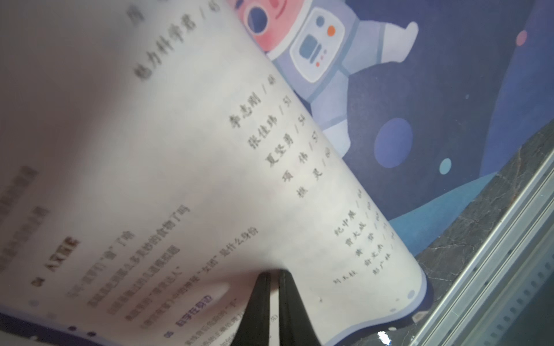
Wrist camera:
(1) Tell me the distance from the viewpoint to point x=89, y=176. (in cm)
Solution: Estimated at 6.1 cm.
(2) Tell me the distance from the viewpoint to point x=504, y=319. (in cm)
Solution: Estimated at 20.5 cm.
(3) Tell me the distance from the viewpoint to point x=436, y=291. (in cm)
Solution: Estimated at 16.8 cm.
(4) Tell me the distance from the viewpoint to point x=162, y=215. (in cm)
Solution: Estimated at 6.9 cm.
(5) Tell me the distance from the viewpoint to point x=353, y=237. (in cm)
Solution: Estimated at 8.7 cm.
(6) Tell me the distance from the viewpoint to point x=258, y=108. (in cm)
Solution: Estimated at 6.3 cm.
